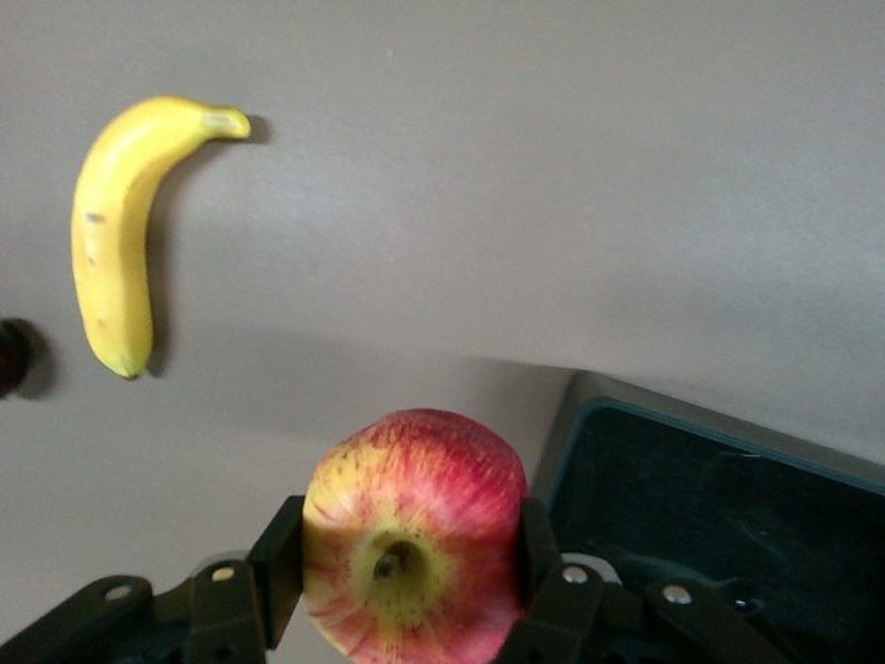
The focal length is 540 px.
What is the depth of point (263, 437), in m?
0.37
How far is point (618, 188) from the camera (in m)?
0.31
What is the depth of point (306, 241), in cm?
34.6
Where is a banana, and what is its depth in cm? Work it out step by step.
Pixel: (112, 235)
Edges: (85, 331), (188, 100)
Size in pixels = sqrt((188 - 85)^2 + (331 - 100)^2) = 253 px
Physical size: about 16.1 cm
Distance = focal length * physical size / size in pixels = 540 * 16.1 / 253 = 34.4 cm
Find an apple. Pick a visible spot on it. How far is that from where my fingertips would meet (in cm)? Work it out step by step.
Where the fingertips would meet: at (413, 540), depth: about 16.4 cm
Apple: at (416, 526), depth: about 13.2 cm
Forward = object depth - fingertip depth = 13.2 - 16.4 = -3.2 cm
Right of the fingertips: about 0.3 cm
Down from the fingertips: about -1.6 cm
Straight-line distance = sqrt(forward^2 + right^2 + down^2) = sqrt((-3.2)^2 + 0.3^2 + (-1.6)^2) = 3.6 cm
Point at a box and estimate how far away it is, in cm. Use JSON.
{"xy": [692, 513], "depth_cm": 33.7}
